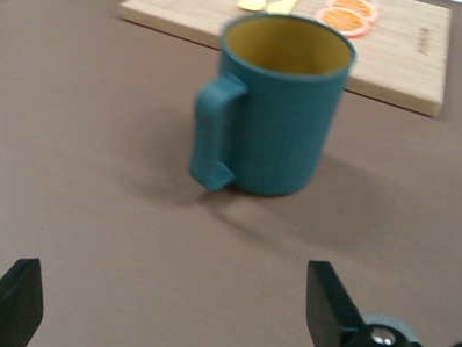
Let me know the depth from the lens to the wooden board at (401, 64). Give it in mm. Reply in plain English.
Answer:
The wooden board at (401, 64) has a depth from the camera of 430 millimeters.
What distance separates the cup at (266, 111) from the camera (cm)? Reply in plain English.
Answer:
The cup at (266, 111) lies at roughly 25.5 centimeters from the camera.
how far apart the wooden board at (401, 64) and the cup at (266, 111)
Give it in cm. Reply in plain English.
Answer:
distance from the wooden board at (401, 64) to the cup at (266, 111) is roughly 23.9 centimeters
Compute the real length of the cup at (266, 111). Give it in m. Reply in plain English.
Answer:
The longest measurement of the cup at (266, 111) is around 0.119 meters.
